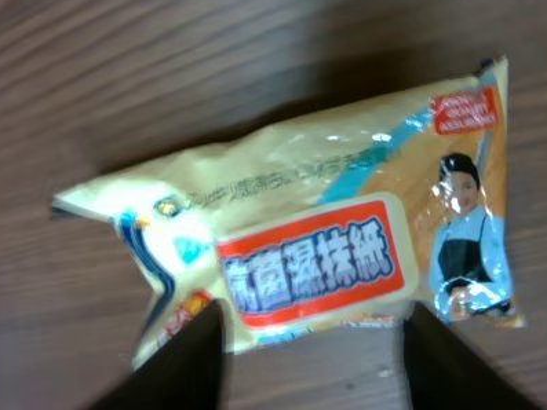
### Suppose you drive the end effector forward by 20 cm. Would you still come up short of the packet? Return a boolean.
false

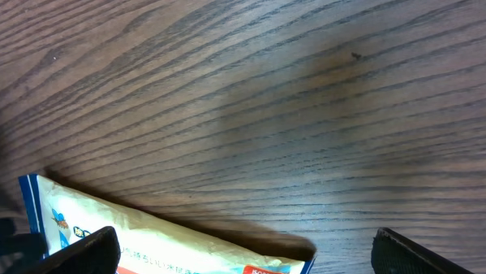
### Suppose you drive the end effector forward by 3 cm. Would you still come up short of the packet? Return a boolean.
true

